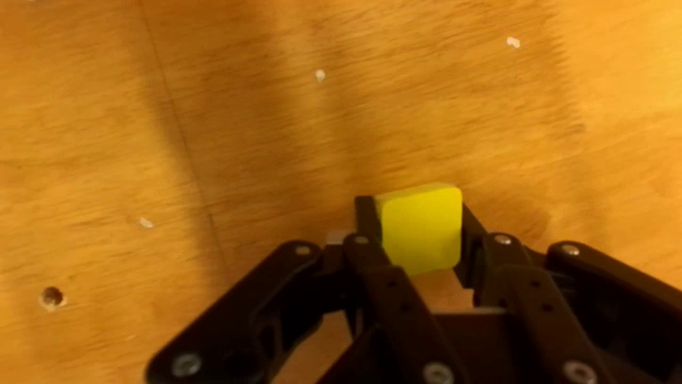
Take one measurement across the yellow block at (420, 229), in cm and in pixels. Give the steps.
Physical size ≈ 2.9 cm
Opposite edges: (383, 235), (461, 223)
Size in the image = sqrt((461 - 383)^2 + (235 - 223)^2) = 79 px
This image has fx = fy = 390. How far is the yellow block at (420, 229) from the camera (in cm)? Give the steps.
Distance = focal length * physical size / size in the image = 390 * 2.9 / 79 = 14.3 cm
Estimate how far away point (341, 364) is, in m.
0.081
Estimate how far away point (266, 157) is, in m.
0.163
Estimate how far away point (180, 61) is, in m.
0.161
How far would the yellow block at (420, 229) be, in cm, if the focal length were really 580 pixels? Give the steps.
Distance = focal length * physical size / size in the image = 580 * 2.9 / 79 = 21.3 cm
